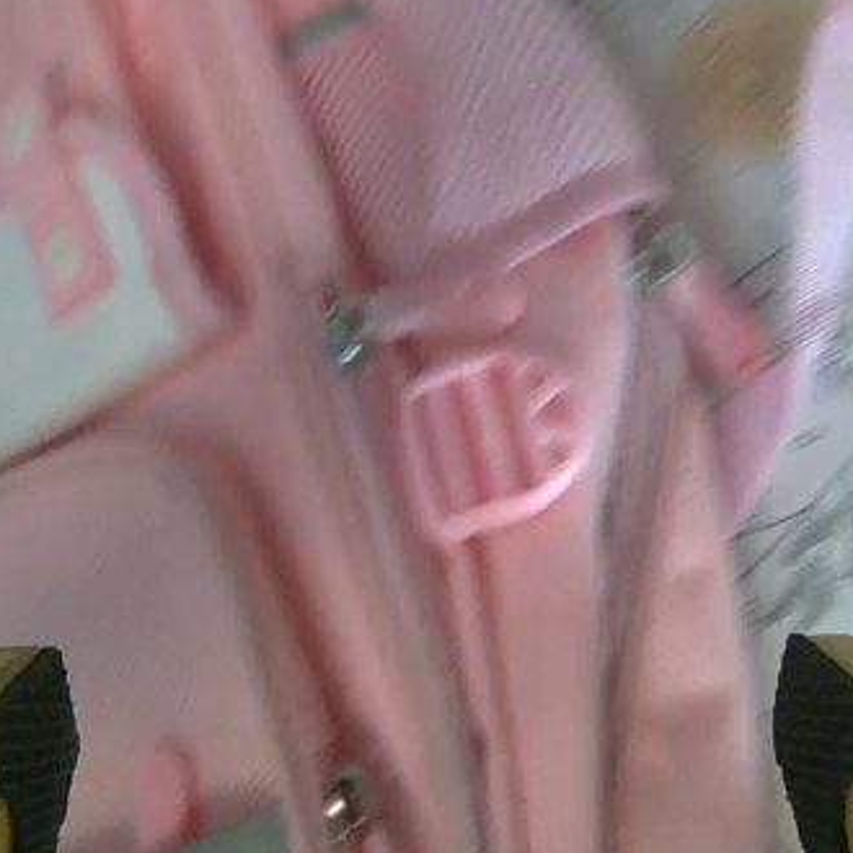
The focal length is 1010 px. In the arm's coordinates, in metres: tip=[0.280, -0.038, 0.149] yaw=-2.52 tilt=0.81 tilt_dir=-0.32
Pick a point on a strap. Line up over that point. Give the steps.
Strap: at (849, 127)
Where the gripper would land: (776, 575)
Error right in the image ≈ 0.024 m
Error up in the image ≈ 0.091 m
Image right, in the arm's axes = (cos(yaw), sin(yaw)) = (cos(-2.52), sin(-2.52)) = (-0.813, -0.582)
Image up, in the arm's axes = (-sin(yaw), cos(yaw)) = (0.582, -0.813)
Move = error right * image right + error up * image up = 0.024 * (-0.813, -0.582) + 0.091 * (0.582, -0.813) = (0.033, -0.088) m
New position = tip + move = (0.280, -0.038) + (0.033, -0.088) = (0.313, -0.126) m
Length of the move = sqrt(0.033^2 + (-0.088)^2) = 0.094 m
Lined up already (within 0.02 m)? 0.094 >= 0.02, so no
